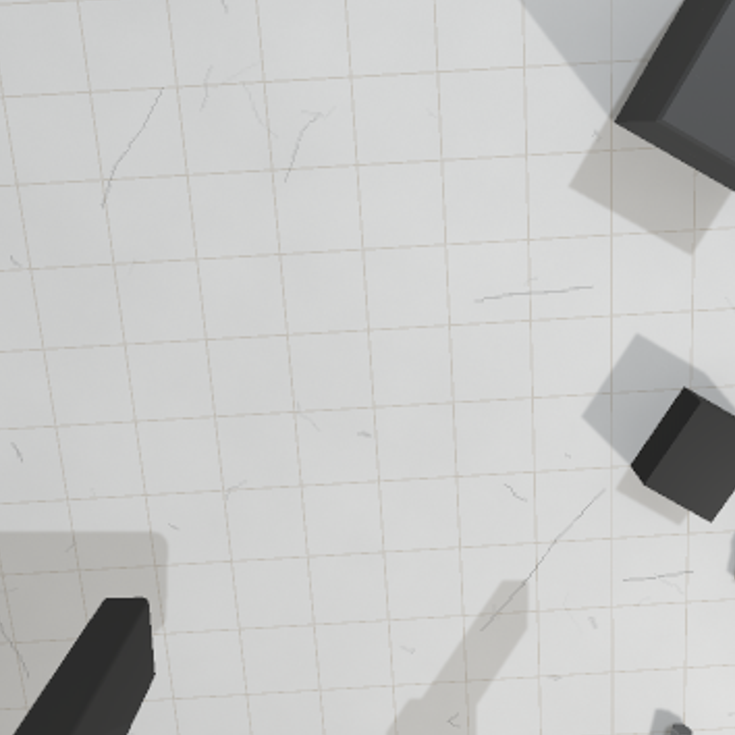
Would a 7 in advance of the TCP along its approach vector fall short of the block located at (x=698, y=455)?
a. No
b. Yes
a

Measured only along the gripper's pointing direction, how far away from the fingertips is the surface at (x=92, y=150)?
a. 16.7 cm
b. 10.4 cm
b

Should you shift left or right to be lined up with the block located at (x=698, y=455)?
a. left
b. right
b

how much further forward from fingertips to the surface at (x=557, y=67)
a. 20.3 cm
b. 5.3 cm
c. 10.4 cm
c

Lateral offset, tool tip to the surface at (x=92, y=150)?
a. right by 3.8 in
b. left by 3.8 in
b

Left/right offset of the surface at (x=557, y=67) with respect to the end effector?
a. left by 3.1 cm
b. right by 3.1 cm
b

